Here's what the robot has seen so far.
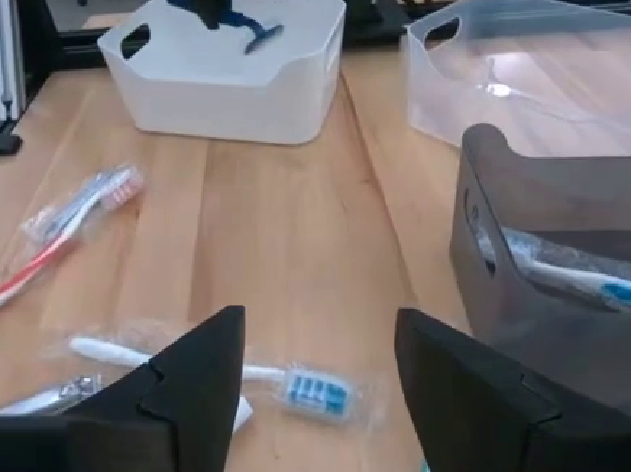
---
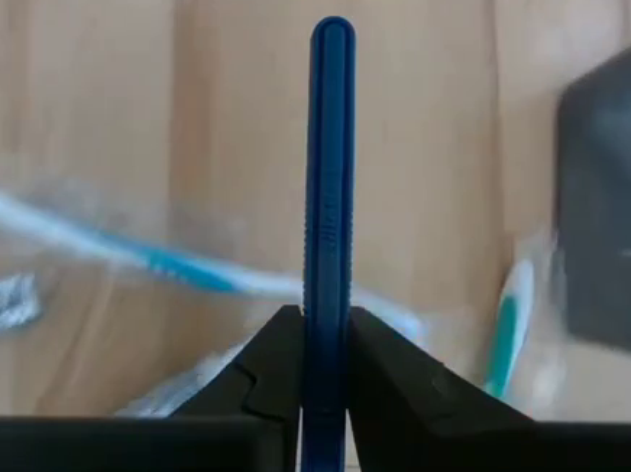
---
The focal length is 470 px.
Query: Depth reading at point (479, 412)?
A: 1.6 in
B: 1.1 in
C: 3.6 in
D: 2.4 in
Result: D
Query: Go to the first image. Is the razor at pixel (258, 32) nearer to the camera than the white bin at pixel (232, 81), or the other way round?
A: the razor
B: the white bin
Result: B
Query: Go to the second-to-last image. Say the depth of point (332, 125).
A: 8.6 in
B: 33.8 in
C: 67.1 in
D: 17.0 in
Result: D
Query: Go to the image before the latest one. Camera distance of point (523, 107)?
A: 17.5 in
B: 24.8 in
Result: A
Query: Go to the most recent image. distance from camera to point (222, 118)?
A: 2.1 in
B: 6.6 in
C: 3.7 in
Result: B
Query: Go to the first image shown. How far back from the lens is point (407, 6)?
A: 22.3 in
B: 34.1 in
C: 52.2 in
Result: A
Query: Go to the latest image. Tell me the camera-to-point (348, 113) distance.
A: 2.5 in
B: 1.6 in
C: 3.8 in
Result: C
